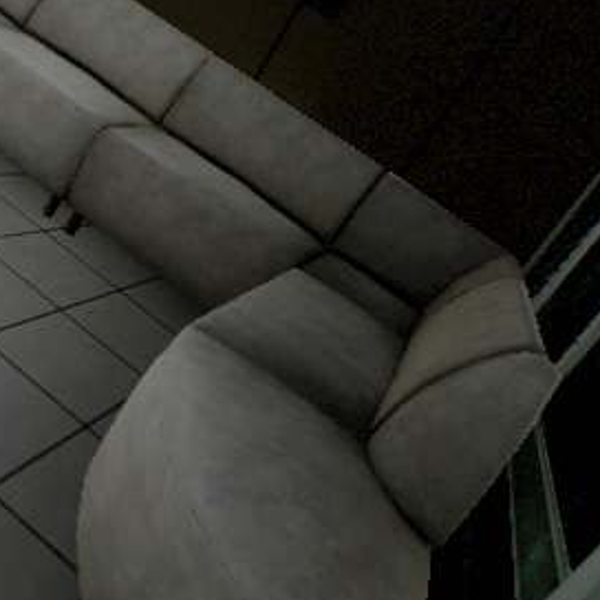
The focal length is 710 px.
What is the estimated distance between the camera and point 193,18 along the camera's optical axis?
403 centimetres

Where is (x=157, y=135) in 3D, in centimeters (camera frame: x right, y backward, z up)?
(-77, -365, 88)

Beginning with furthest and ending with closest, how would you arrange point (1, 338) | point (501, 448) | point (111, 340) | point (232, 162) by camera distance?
point (232, 162) → point (111, 340) → point (1, 338) → point (501, 448)

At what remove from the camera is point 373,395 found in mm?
2313

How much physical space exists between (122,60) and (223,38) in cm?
60

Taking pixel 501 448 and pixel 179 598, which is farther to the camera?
pixel 501 448

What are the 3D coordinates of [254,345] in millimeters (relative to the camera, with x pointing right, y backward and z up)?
(-147, -2126, -130)

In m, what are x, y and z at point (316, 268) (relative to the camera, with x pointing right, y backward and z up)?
(0.06, -3.36, 0.16)

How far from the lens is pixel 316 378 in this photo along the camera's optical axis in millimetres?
2153

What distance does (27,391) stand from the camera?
2306mm

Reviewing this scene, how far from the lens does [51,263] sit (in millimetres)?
3158

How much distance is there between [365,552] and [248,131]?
2.77 m

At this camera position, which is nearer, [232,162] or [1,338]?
[1,338]

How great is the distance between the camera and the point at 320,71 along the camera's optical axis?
154 inches

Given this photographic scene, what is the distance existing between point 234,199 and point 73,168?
0.83 meters

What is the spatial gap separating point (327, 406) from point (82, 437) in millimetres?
835

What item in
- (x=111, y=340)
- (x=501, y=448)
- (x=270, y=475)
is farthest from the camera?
(x=111, y=340)

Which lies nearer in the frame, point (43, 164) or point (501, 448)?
point (501, 448)

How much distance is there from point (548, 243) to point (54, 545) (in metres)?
2.86

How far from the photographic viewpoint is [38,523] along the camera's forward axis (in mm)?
1882

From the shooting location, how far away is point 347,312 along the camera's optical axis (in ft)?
9.53

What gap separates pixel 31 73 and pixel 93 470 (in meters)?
2.43

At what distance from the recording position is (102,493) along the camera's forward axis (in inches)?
63.6
